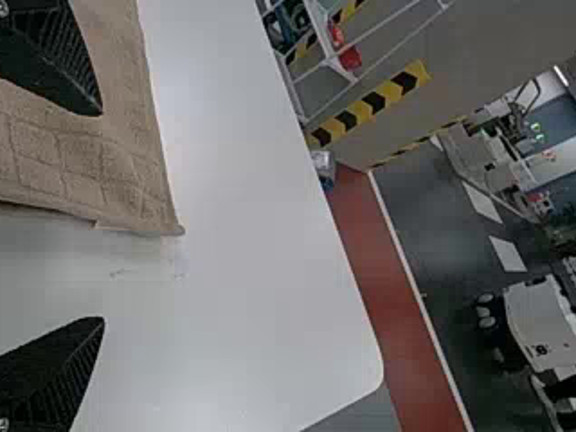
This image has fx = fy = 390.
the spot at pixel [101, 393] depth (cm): 21.6
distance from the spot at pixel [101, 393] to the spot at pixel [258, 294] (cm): 16.3
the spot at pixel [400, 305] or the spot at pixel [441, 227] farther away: spot at pixel [441, 227]
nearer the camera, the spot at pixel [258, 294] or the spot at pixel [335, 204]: spot at pixel [258, 294]
